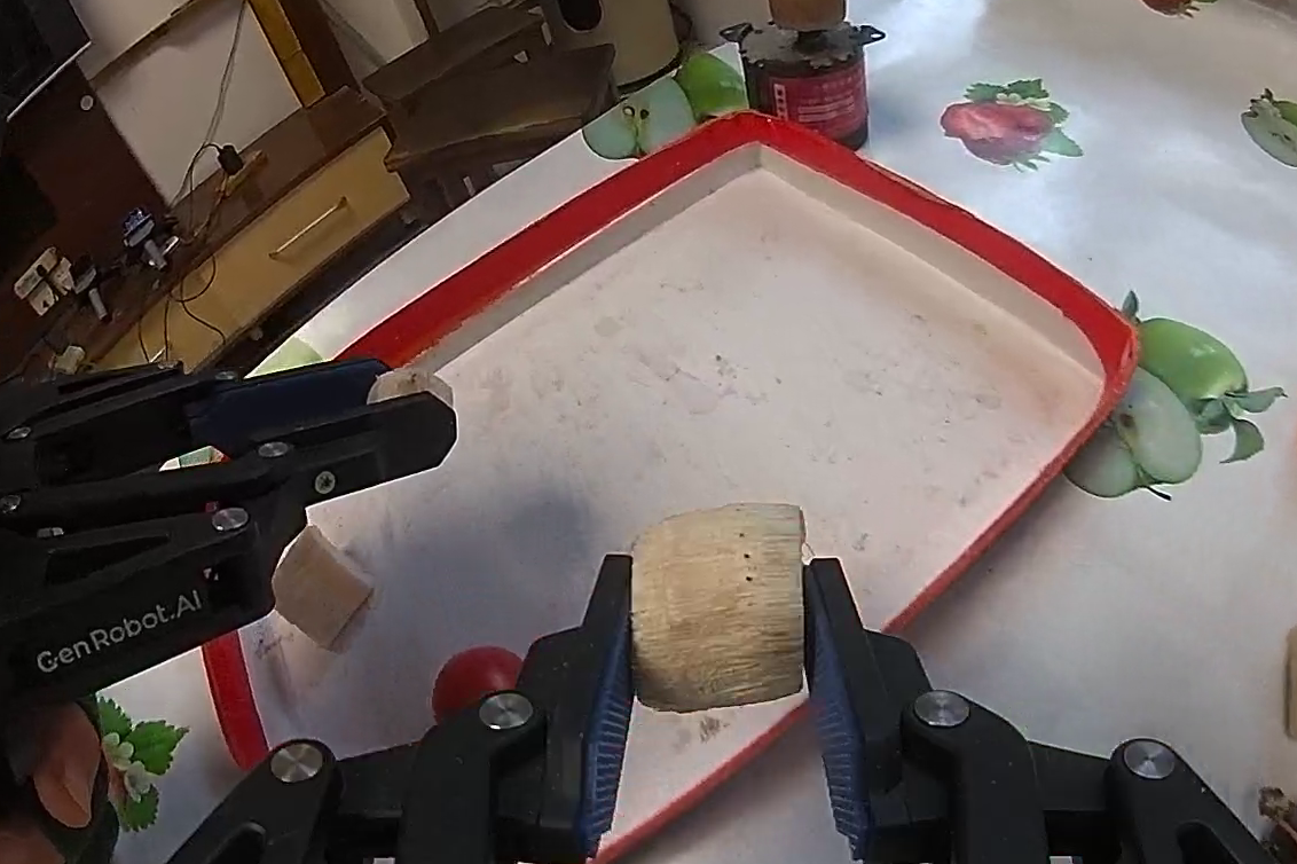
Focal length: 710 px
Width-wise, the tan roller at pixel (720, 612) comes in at 2.7 centimetres.
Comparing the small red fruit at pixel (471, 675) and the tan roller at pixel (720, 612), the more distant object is the small red fruit.
